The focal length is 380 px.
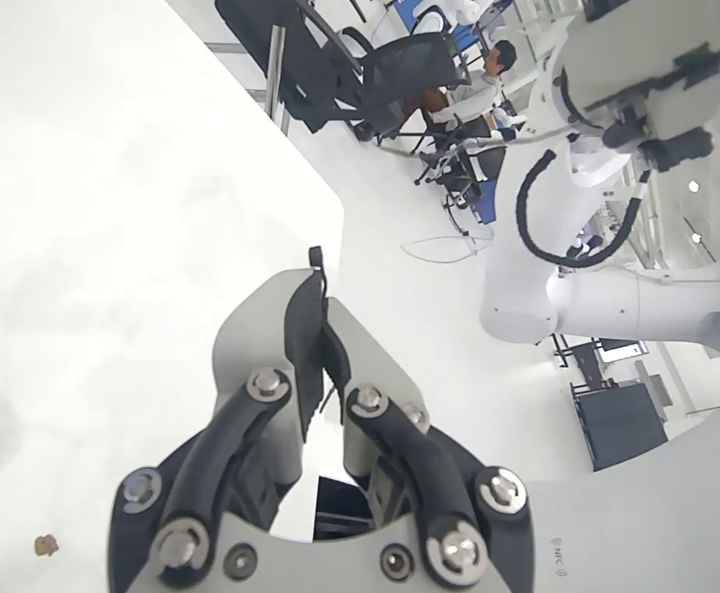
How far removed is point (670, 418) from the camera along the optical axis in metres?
5.06

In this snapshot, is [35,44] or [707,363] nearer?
[35,44]

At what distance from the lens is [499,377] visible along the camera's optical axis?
3561 millimetres

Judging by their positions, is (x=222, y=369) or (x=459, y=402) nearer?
(x=222, y=369)

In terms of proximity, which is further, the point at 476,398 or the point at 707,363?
the point at 707,363

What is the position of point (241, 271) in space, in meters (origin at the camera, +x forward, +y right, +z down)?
(0.410, -0.132, -0.028)

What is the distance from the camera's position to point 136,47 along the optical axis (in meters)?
0.38

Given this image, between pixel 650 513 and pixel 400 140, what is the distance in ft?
12.52

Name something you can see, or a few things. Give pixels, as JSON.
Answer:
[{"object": "black zip tie", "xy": [315, 255]}]

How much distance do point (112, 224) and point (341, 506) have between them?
711 mm

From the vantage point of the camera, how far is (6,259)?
8.59 inches

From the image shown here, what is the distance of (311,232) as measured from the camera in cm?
56.5

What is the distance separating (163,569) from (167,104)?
0.46 meters

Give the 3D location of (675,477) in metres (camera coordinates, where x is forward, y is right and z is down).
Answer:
(0.378, 0.313, 0.181)

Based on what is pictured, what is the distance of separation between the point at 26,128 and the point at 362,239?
7.277ft

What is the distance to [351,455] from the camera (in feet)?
0.30

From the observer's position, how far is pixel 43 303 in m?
0.23

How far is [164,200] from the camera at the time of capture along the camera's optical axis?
0.35 metres
